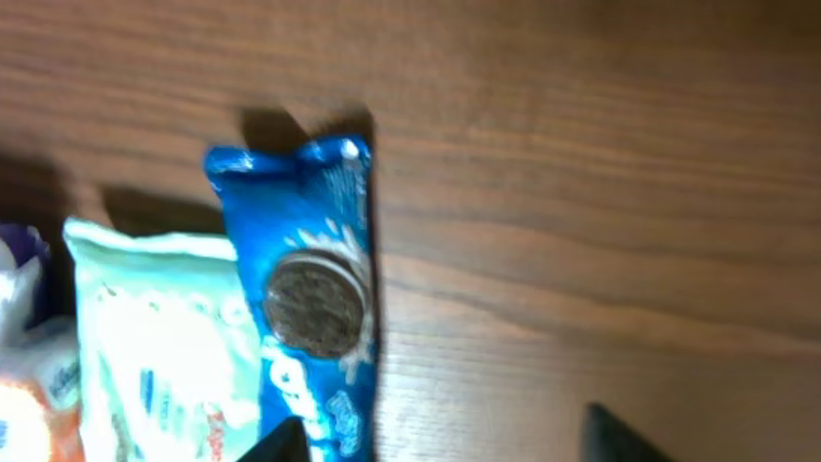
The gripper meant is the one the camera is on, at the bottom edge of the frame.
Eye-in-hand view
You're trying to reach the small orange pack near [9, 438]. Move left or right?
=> Left
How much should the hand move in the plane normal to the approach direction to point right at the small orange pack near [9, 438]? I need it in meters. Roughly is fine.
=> Left: 0.16 meters, down: 0.06 meters
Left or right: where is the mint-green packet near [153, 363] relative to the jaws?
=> Left
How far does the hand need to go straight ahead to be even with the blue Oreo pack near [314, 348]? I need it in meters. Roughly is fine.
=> Around 0.08 meters
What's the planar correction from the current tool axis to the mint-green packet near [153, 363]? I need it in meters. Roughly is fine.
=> Left: 0.11 meters, down: 0.04 meters
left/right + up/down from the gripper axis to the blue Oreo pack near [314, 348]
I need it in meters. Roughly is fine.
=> Left: 0.04 meters, down: 0.03 meters
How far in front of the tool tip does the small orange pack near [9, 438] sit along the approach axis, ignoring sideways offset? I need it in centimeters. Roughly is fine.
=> Around 7 centimeters
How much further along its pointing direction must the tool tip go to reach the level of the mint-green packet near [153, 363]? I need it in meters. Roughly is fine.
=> Around 0.09 meters
